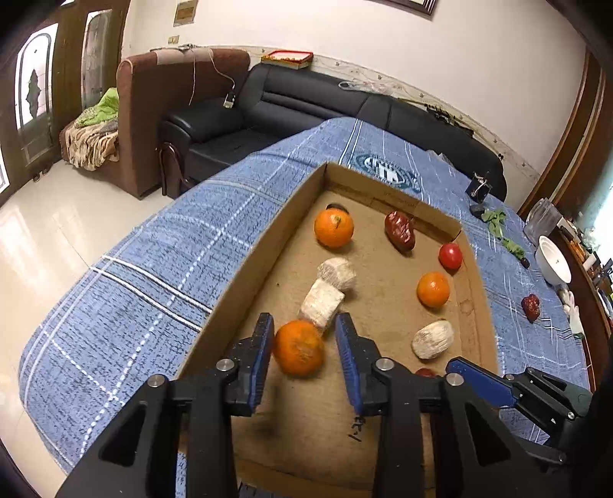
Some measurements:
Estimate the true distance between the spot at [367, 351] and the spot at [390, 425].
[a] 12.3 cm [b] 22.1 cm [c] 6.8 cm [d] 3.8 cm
[d] 3.8 cm
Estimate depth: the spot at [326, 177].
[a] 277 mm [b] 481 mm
[a] 277 mm
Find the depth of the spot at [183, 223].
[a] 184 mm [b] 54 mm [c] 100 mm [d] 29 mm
[a] 184 mm
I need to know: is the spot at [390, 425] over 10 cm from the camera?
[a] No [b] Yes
[a] No
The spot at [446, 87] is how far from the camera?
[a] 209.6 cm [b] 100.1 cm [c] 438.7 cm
[b] 100.1 cm
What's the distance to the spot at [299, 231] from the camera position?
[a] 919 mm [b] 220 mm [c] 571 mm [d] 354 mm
[b] 220 mm
